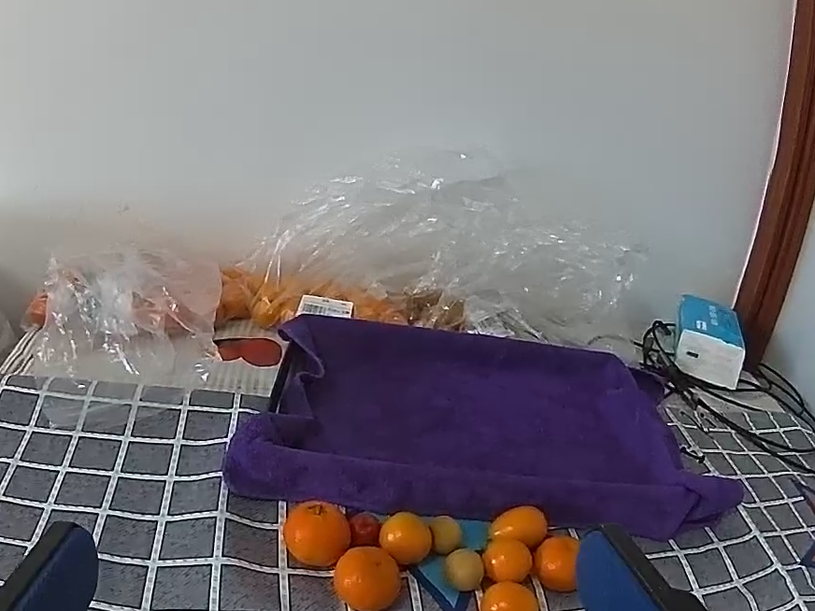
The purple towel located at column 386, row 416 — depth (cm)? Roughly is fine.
49 cm
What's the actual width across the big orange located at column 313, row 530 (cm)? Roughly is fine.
4 cm
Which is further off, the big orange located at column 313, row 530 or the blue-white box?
the blue-white box
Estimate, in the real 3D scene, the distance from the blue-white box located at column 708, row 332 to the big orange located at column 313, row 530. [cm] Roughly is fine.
54 cm
